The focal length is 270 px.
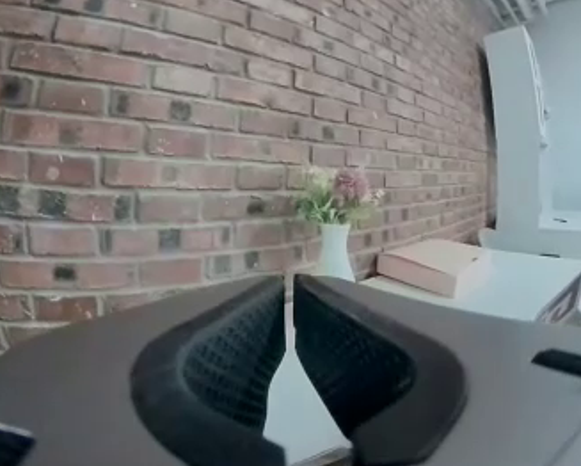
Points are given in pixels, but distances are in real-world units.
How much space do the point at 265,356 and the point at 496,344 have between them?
75 millimetres

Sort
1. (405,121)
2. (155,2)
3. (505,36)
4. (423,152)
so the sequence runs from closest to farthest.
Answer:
(155,2)
(405,121)
(423,152)
(505,36)

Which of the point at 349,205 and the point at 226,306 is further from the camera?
the point at 349,205

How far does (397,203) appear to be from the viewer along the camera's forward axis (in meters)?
0.891

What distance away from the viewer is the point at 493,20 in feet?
5.196

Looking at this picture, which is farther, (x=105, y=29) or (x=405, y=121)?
(x=405, y=121)

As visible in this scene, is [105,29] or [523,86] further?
[523,86]

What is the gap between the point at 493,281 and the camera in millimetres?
740

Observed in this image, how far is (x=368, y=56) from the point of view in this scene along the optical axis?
0.700m

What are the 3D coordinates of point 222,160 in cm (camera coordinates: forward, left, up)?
(51.5, 13.6, 14.0)

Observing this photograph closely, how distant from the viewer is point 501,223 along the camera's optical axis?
1.439m

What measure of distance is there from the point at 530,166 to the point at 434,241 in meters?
0.959

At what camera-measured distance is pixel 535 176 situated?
1.225 meters

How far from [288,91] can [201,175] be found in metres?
0.286

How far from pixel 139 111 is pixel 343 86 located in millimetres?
536

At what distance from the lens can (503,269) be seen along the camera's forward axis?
819 mm

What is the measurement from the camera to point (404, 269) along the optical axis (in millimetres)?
781

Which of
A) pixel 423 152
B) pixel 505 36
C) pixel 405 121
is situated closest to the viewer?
pixel 405 121

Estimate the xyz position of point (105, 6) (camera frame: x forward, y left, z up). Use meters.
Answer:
(0.309, 0.345, 0.380)

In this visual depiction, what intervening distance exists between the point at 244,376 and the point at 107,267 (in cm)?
46.4

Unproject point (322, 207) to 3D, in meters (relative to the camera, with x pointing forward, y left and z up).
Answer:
(0.514, -0.061, 0.048)

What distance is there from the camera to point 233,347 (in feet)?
0.282

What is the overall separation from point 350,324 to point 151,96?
0.497 metres
